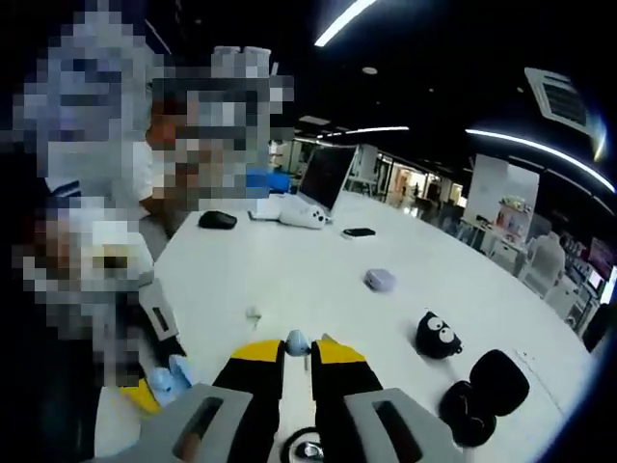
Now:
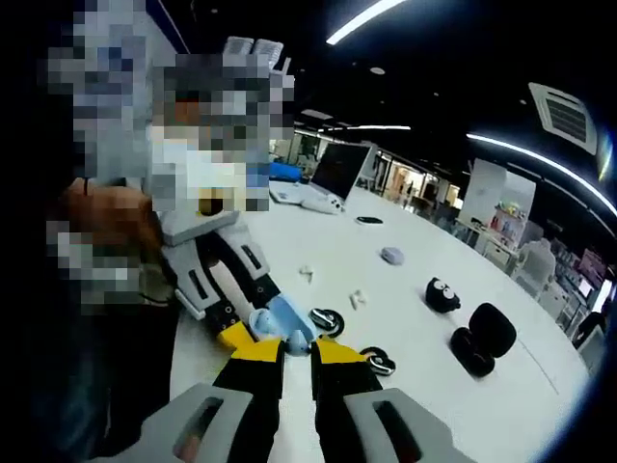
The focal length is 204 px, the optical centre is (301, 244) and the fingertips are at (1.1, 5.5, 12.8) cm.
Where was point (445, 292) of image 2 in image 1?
[443, 334]
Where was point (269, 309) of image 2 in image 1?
[170, 370]
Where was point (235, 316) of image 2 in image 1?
[143, 376]
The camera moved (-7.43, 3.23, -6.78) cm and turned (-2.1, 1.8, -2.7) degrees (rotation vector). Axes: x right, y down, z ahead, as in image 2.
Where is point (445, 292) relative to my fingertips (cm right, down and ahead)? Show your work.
Match in image 1: (443, 334)
Lens distortion: too large to triangulate
Depth ~ 26.6 cm
Right of the camera ~ 23.7 cm
Down from the camera ~ 8.0 cm
Offset = (right, down, depth) - fingertips = (23.7, 8.0, 26.6) - (1.1, 5.5, 12.8) = (22.6, 2.5, 13.8) cm
Would closing now pinch that exact spot? no
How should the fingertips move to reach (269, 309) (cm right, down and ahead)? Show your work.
Match in image 1: (170, 370)
Lens distortion: too large to triangulate
Depth ~ 15.9 cm
Right of the camera ~ -2.6 cm
Down from the camera ~ 5.3 cm
Offset = (right, down, depth) - fingertips = (-2.6, 5.3, 15.9) - (1.1, 5.5, 12.8) = (-3.7, -0.2, 3.1) cm
Would closing now pinch that exact spot? no
